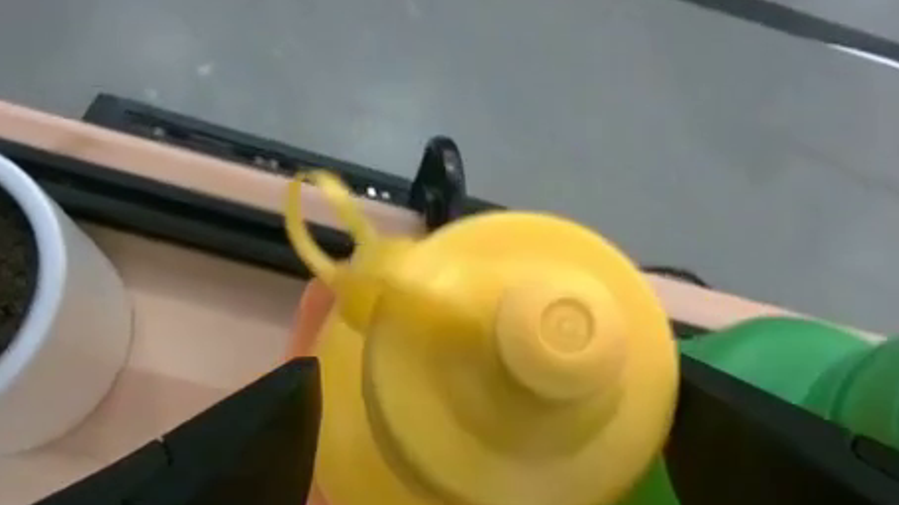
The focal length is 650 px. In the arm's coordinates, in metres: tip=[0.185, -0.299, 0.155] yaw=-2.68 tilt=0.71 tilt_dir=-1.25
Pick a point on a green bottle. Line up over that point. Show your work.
Green bottle: pixel (892, 404)
Where the gripper would land: (503, 391)
Offset right in the picture: about 0.064 m
Offset up in the picture: about -0.003 m
Picture right, in the arm's axes = (cos(yaw), sin(yaw)) = (cos(-2.68), sin(-2.68)) = (-0.895, -0.445)
Picture up, in the arm's axes = (-sin(yaw), cos(yaw)) = (0.445, -0.895)
Move = offset right * picture right + offset up * picture up = 0.064 * (-0.895, -0.445) + (-0.003) * (0.445, -0.895) = (-0.059, -0.026) m
New position = tip + move = (0.185, -0.299) + (-0.059, -0.026) = (0.126, -0.325) m
Distance to move = sqrt((-0.059)^2 + (-0.026)^2) = 0.064 m
Lined up already (within 0.02 m)? 0.064 >= 0.02, so no
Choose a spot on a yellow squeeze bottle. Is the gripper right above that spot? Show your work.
Yellow squeeze bottle: pixel (492, 395)
Where the gripper would land: (503, 391)
Offset right in the picture: about -0.007 m
Offset up in the picture: about -0.004 m
Picture right, in the arm's axes = (cos(yaw), sin(yaw)) = (cos(-2.68), sin(-2.68)) = (-0.895, -0.445)
Picture up, in the arm's axes = (-sin(yaw), cos(yaw)) = (0.445, -0.895)
Move = offset right * picture right + offset up * picture up = -0.007 * (-0.895, -0.445) + (-0.004) * (0.445, -0.895) = (0.004, 0.007) m
New position = tip + move = (0.185, -0.299) + (0.004, 0.007) = (0.189, -0.292) m
Distance to move = sqrt(0.004^2 + 0.007^2) = 0.008 m
Lined up (within 0.02 m)? 0.008 < 0.02, so yes
